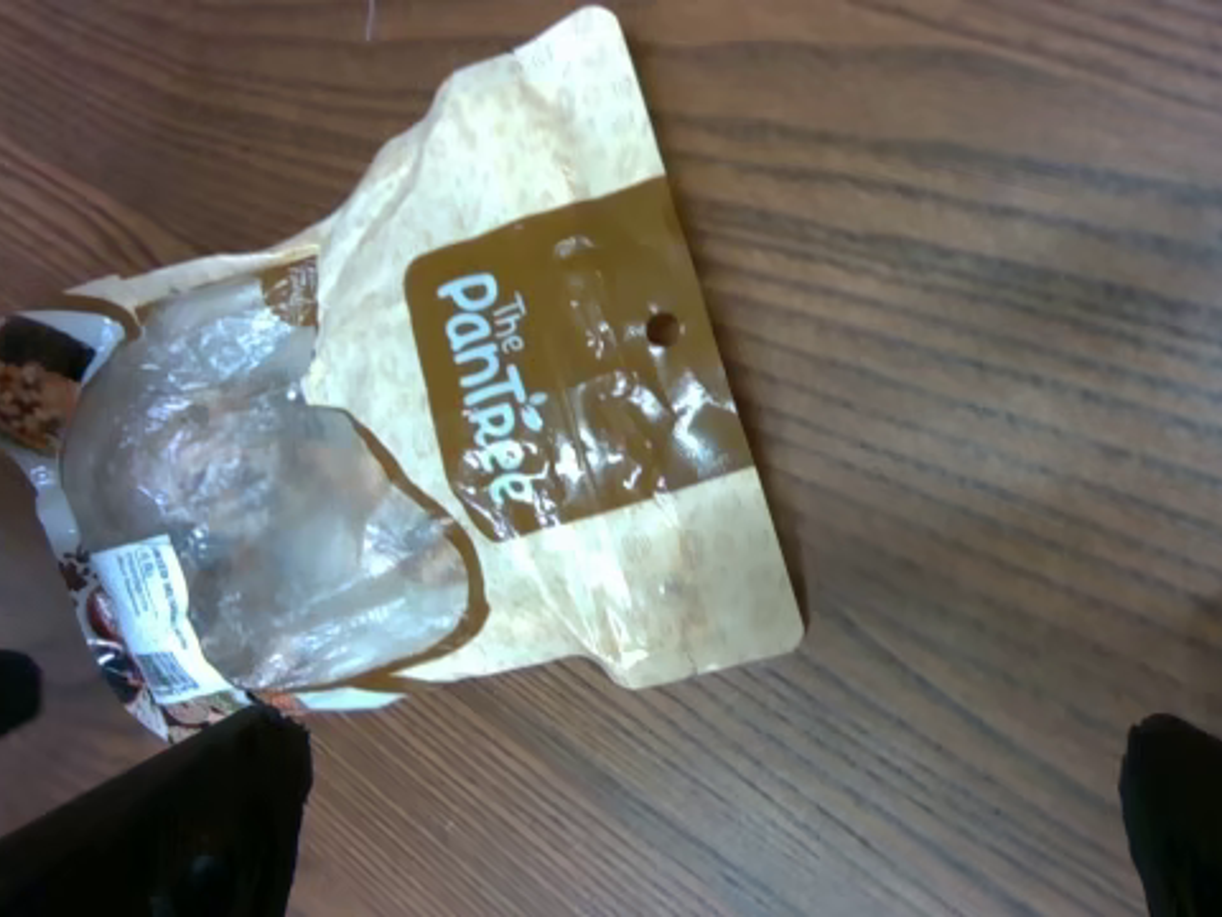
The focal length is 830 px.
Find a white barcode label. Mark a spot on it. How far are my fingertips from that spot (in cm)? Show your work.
Where the fingertips would meet: pixel (729, 758), depth ≈ 9.5 cm
White barcode label: pixel (141, 574), depth ≈ 22.9 cm
Forward = object depth − fingertip depth = 22.9 − 9.5 = 13.4 cm
Right of the fingertips ≈ -16.5 cm
Down from the fingertips ≈ -0.1 cm
Total distance = √(forward² + right² + down²) = √(13.4² + (-16.5)² + (-0.1)²) = 21.3 cm
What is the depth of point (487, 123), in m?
0.185
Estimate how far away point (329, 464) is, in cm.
20.8
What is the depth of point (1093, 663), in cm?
16.7
